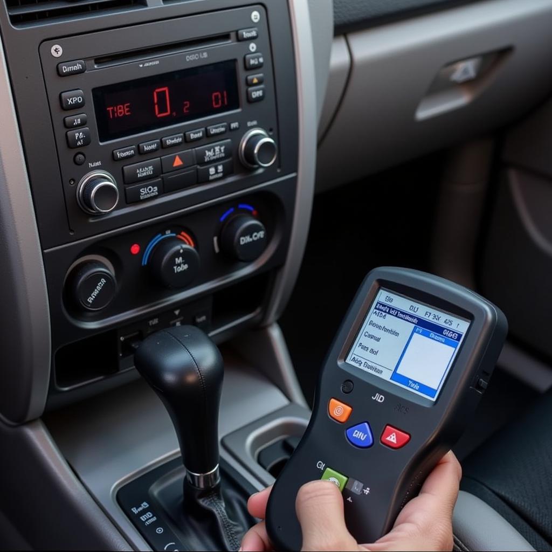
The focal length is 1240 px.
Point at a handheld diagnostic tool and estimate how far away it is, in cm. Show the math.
Position in the image: (390, 398)
Edge pixels: (299, 548), (458, 285)
Size in pixels = √((458 − 299)² + (548 − 285)²) = 307 px
Real size ≈ 21.1 cm
Distance from the camera = focal length × real size ÷ size in pixels = 1240 × 21.1 ÷ 307 = 85.2 cm
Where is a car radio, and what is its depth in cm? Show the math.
Position in the image: (161, 112)
Edge pixels: (59, 152), (272, 70)
Size in pixels = √((272 − 59)² + (152 − 70)²) = 228 px
Real size ≈ 17.0 cm
Distance from the camera = focal length × real size ÷ size in pixels = 1240 × 17.0 ÷ 228 = 92.5 cm
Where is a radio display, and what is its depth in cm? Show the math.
Position in the image: (165, 99)
Edge pixels: (96, 116), (236, 83)
Size in pixels = √((236 − 96)² + (116 − 83)²) = 144 px
Real size ≈ 10.8 cm
Distance from the camera = focal length × real size ÷ size in pixels = 1240 × 10.8 ÷ 144 = 93.0 cm
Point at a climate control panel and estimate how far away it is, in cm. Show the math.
Position in the image: (173, 257)
Edge pixels: (62, 296), (283, 220)
Size in pixels = √((283 − 62)² + (296 − 220)²) = 234 px
Real size ≈ 18.4 cm
Distance from the camera = focal length × real size ÷ size in pixels = 1240 × 18.4 ÷ 234 = 97.5 cm
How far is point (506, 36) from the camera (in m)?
1.278
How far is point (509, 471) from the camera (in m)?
1.006
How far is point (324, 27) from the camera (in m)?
1.037
